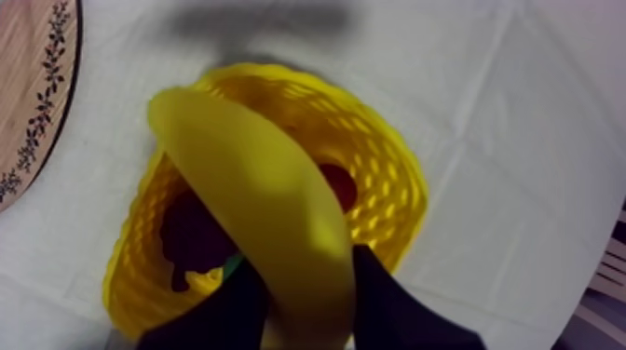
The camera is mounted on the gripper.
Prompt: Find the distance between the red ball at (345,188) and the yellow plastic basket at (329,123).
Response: Approximately 0.052 metres

